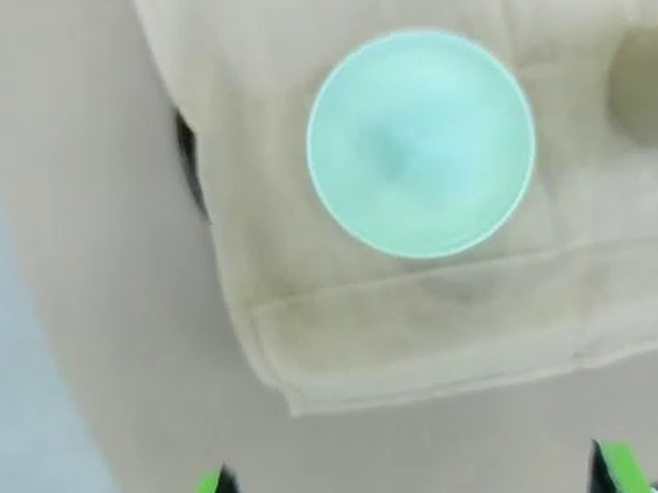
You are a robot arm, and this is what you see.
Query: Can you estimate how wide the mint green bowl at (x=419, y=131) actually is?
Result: 12.3 cm
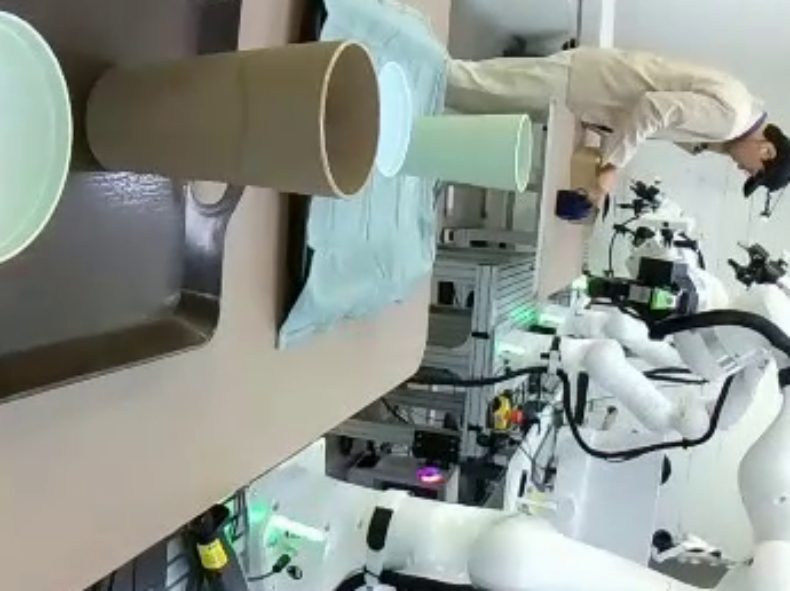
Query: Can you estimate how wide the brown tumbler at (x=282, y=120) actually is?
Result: 7.2 cm
